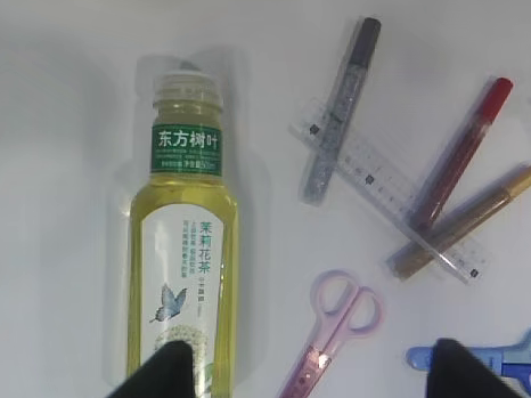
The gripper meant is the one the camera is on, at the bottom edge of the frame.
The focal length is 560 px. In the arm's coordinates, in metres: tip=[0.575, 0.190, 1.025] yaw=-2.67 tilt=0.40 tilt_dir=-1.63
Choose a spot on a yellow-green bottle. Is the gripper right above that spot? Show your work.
Yellow-green bottle: pixel (182, 289)
Spot straight below the gripper: (233, 283)
Gap right in the image: about -0.028 m
Gap up in the image: about -0.002 m
Image right, in the arm's axes = (cos(yaw), sin(yaw)) = (cos(-2.67), sin(-2.67)) = (-0.891, -0.454)
Image up, in the arm's axes = (-sin(yaw), cos(yaw)) = (0.454, -0.891)
Move = gap right * image right + gap up * image up = -0.028 * (-0.891, -0.454) + (-0.002) * (0.454, -0.891) = (0.024, 0.014) m
Target = tip + move = (0.575, 0.190) + (0.024, 0.014) = (0.599, 0.204) m
Distance to move = sqrt(0.024^2 + 0.014^2) = 0.028 m
Lined up (within 0.02 m)? 0.028 >= 0.02, so no
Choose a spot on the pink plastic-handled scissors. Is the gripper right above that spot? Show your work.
Pink plastic-handled scissors: pixel (335, 329)
Spot straight below the gripper: (233, 283)
Gap right in the image: about 0.075 m
Gap up in the image: about -0.038 m
Image right, in the arm's axes = (cos(yaw), sin(yaw)) = (cos(-2.67), sin(-2.67)) = (-0.891, -0.454)
Image up, in the arm's axes = (-sin(yaw), cos(yaw)) = (0.454, -0.891)
Move = gap right * image right + gap up * image up = 0.075 * (-0.891, -0.454) + (-0.038) * (0.454, -0.891) = (-0.084, 0.000) m
Target = tip + move = (0.575, 0.190) + (-0.084, 0.000) = (0.491, 0.190) m
Distance to move = sqrt((-0.084)^2 + 0.000^2) = 0.084 m
Lined up (within 0.02 m)? 0.084 >= 0.02, so no
